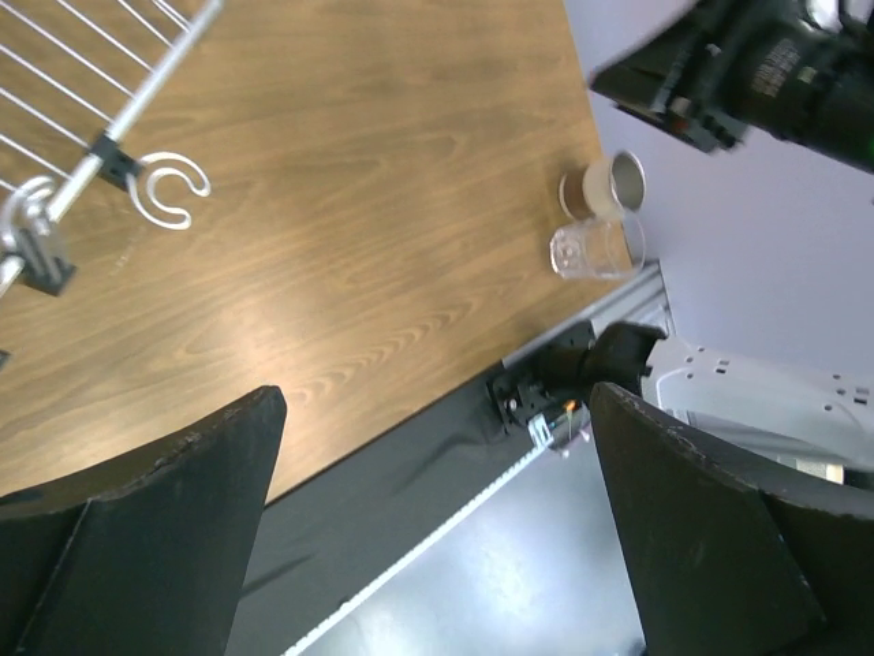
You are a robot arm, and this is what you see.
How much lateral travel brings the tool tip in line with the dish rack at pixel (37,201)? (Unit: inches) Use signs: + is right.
-8
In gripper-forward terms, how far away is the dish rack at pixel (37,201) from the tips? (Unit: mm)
141
